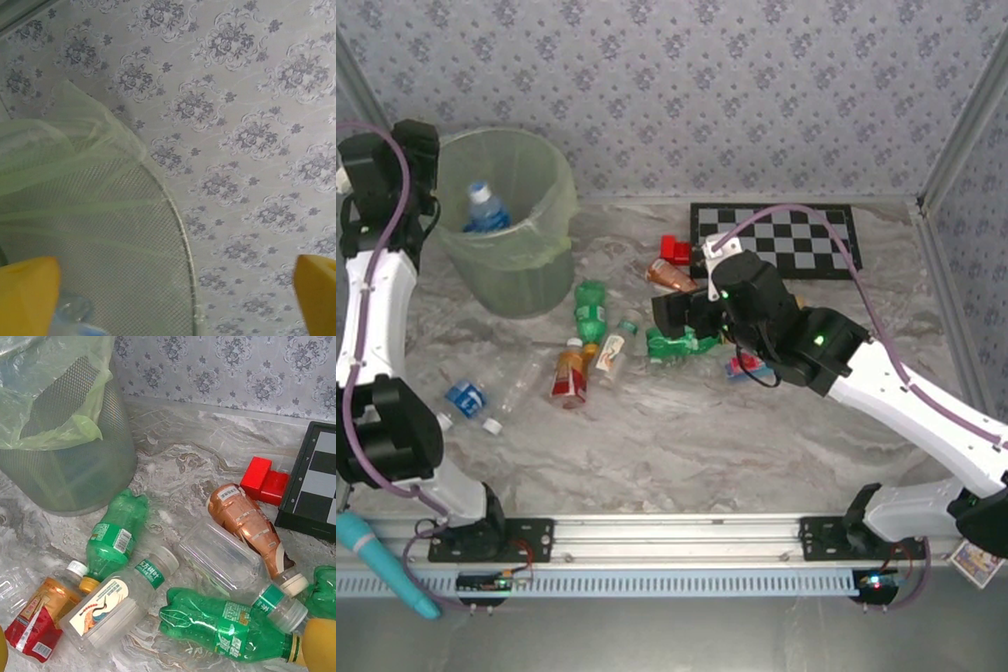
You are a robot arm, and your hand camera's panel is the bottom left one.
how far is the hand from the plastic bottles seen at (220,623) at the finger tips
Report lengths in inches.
roughly 9.8 in

